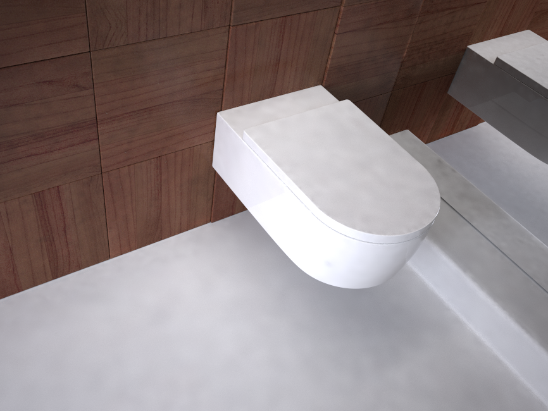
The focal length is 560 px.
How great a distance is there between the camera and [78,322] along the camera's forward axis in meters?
1.38

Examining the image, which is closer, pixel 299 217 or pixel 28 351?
pixel 299 217

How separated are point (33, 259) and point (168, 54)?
0.61m

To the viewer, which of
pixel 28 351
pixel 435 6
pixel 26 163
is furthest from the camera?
pixel 435 6

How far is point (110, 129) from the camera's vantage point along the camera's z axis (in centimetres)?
124

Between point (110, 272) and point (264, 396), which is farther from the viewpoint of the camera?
point (110, 272)

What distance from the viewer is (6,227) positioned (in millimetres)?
1252

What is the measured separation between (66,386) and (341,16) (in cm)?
110

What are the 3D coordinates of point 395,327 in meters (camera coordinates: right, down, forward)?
(0.33, 0.33, 1.51)

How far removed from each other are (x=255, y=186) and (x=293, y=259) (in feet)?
0.64

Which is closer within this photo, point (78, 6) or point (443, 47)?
point (78, 6)

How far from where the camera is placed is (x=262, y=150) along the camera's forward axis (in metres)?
1.27

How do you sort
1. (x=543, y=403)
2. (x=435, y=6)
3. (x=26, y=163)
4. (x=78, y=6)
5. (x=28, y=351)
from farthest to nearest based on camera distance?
(x=435, y=6)
(x=543, y=403)
(x=28, y=351)
(x=26, y=163)
(x=78, y=6)

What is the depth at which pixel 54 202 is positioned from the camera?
128 centimetres

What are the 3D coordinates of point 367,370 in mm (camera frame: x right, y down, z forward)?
(234, 416, 1405)

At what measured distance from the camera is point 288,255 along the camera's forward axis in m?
1.32

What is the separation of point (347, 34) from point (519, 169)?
0.56 meters

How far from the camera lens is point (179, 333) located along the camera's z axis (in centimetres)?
140

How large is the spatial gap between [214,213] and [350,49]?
599 mm

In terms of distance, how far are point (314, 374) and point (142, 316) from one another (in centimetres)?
46

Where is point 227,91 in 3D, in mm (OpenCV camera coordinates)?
(-113, -276, 1361)

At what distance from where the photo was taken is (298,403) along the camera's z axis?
131 cm

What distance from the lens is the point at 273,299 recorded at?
59.8 inches
